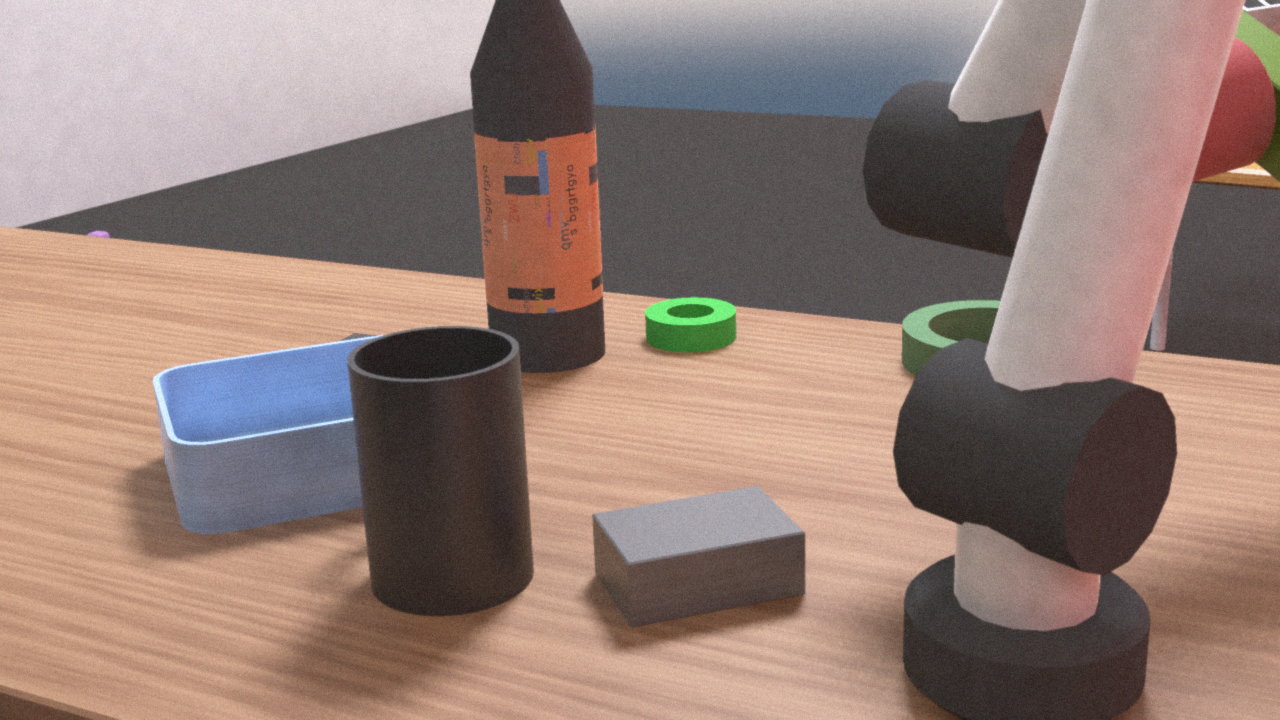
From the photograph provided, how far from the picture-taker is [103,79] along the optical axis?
14.886ft

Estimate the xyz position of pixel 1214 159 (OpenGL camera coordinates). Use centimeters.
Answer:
(25.9, 9.0, -68.0)

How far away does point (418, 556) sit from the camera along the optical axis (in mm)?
655

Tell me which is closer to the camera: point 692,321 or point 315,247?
point 692,321

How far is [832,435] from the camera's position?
845mm

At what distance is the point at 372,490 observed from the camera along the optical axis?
2.157 ft

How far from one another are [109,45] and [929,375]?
4420 mm

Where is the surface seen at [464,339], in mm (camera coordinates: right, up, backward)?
(-81, 9, -696)

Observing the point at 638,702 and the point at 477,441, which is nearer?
the point at 638,702

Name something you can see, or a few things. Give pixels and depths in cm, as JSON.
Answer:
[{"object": "box", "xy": [698, 555], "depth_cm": 64.7}]

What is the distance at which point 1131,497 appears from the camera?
21.62 inches

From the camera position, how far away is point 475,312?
1.089 metres

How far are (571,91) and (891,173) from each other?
300mm

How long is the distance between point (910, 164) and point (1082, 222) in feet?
0.426

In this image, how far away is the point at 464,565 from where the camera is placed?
0.658 metres

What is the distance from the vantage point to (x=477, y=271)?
12.261 feet

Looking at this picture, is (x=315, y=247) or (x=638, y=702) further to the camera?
(x=315, y=247)

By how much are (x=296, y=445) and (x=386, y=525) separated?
0.386 feet
